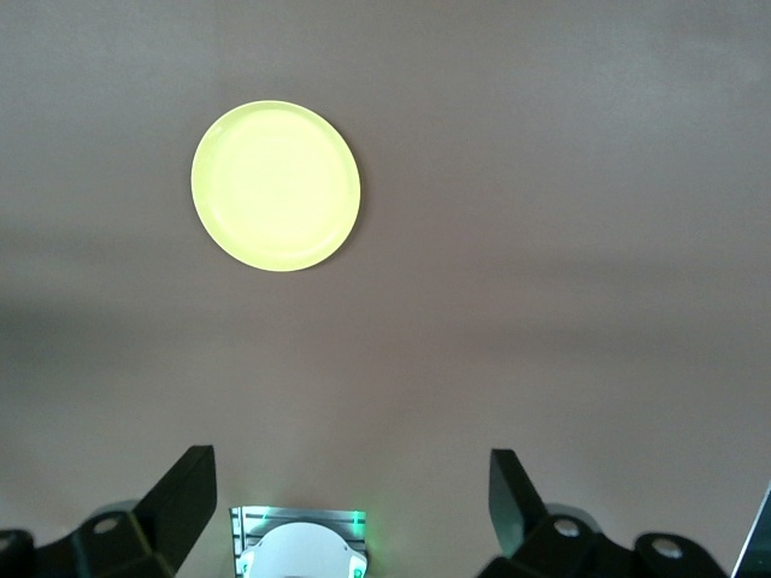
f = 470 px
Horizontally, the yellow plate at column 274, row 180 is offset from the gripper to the left.
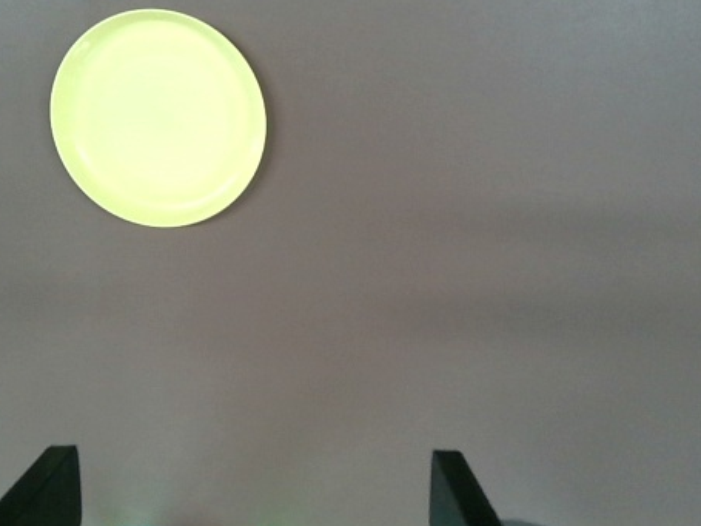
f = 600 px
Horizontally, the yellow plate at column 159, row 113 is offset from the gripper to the left.
